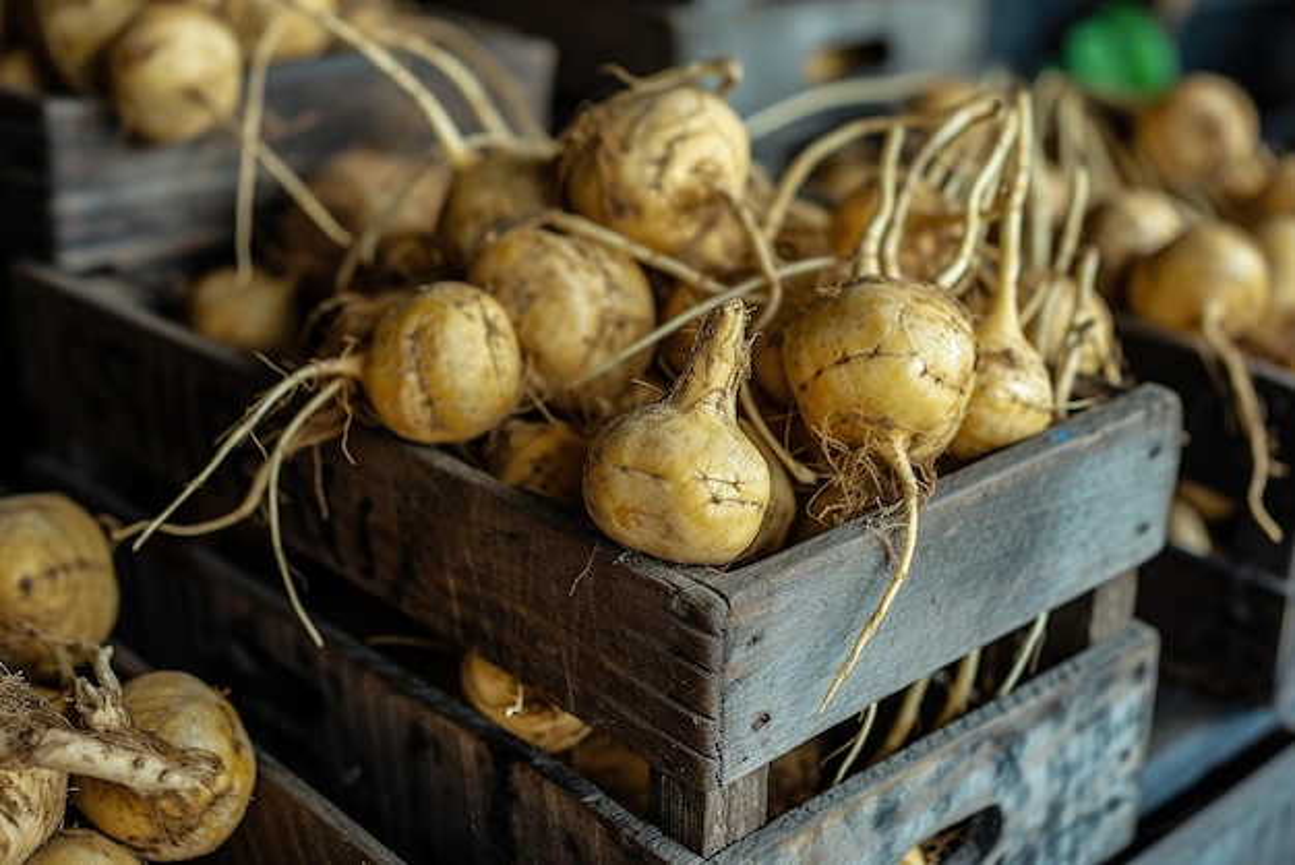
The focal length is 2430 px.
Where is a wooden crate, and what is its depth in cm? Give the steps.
Pixel: (609, 597)
Endpoints: (46, 431), (1138, 563)
Span in the image = √((1138 − 46)² + (563 − 431)²) = 1100 px
Physical span ≈ 48.0 cm
Depth = focal length × physical span ÷ span in the image = 2430 × 48.0 ÷ 1100 = 106.0 cm
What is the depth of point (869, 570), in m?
1.01
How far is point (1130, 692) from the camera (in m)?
1.19
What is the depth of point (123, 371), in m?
1.28
